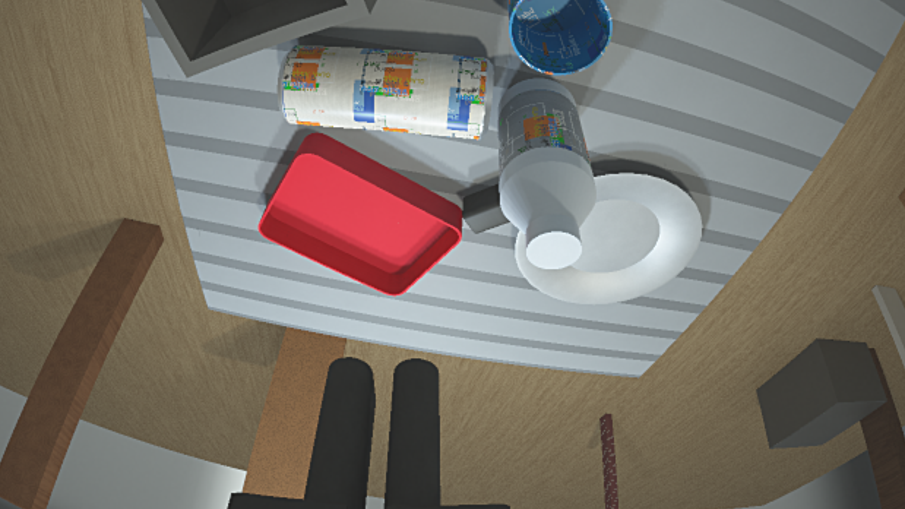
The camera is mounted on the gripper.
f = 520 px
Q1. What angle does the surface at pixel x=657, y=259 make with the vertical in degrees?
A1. ~68°

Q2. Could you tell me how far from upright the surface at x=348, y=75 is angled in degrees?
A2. ~41°

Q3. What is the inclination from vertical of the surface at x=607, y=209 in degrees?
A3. ~90°

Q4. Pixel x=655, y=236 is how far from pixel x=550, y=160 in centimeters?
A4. ~21.1 cm

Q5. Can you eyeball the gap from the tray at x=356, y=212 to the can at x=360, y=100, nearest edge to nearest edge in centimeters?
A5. ~3.2 cm

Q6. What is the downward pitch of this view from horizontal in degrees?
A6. ~41°

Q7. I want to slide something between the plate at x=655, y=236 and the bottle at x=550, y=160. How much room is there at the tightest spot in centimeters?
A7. ~3.4 cm

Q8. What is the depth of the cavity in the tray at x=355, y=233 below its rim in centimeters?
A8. ~2.4 cm

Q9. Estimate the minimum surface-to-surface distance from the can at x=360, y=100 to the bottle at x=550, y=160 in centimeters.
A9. ~0.9 cm

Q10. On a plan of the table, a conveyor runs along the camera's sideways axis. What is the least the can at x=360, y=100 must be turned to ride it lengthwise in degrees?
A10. ~5°

